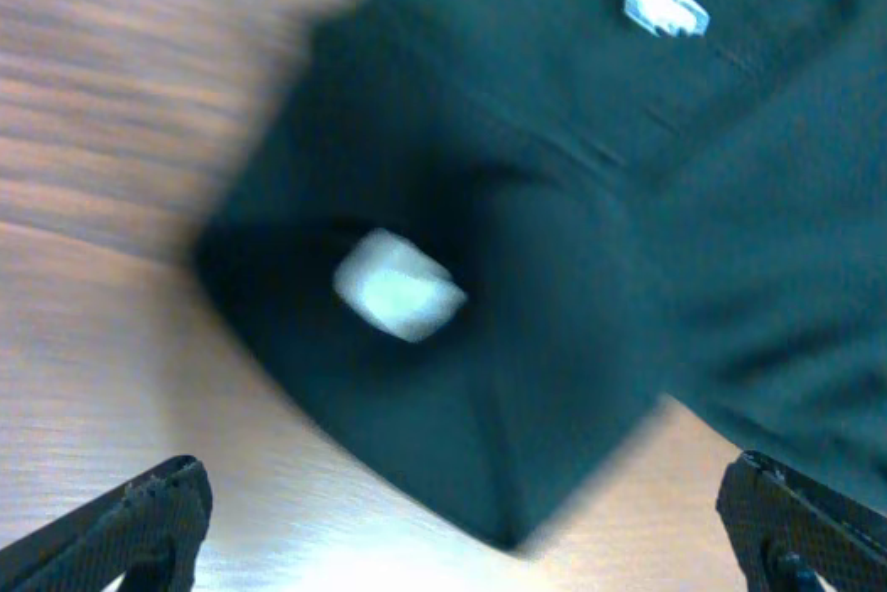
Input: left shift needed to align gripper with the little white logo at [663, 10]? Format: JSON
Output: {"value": false}
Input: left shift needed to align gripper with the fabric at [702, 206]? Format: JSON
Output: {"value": false}
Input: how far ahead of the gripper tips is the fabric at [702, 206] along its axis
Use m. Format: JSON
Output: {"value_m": 0.166}
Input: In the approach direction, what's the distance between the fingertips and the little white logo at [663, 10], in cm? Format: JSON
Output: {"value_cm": 20.7}
